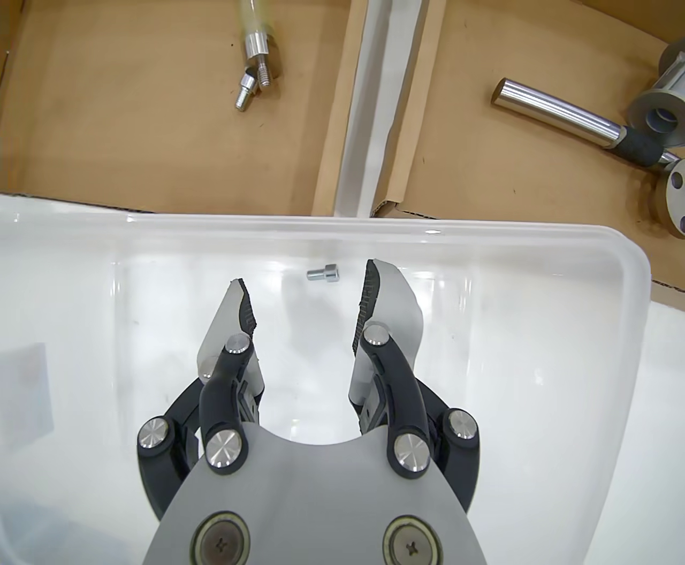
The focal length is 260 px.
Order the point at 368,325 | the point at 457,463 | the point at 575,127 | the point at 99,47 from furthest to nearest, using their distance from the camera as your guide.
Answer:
the point at 99,47 → the point at 575,127 → the point at 368,325 → the point at 457,463

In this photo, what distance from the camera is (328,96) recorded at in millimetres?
177

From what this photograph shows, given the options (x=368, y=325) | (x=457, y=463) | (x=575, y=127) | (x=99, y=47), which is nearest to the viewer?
(x=457, y=463)

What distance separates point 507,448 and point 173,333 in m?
0.272

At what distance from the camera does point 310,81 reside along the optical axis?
0.585ft

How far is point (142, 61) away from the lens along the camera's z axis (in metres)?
0.182

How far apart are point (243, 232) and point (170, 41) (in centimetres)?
15.5

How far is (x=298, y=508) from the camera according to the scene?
5.0cm

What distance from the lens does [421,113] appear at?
117 mm

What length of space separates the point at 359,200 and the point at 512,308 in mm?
138

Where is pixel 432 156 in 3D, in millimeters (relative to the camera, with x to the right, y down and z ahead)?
(74, -81, 175)

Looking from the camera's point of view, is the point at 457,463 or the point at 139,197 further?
the point at 139,197

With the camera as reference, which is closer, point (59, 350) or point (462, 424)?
point (462, 424)

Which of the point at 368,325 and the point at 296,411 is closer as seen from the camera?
the point at 368,325

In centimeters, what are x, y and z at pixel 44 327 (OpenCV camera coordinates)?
(-23.3, 4.5, 20.1)

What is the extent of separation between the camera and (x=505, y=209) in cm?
17.4

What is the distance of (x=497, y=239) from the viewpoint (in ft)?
0.579

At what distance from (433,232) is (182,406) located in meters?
0.168

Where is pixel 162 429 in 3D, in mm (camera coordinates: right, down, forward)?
(-46, 44, 71)

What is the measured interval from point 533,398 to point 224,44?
0.351 m

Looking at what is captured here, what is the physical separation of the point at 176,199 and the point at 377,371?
184mm

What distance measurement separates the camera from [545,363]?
18.0cm

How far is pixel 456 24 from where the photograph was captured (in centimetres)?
16.9
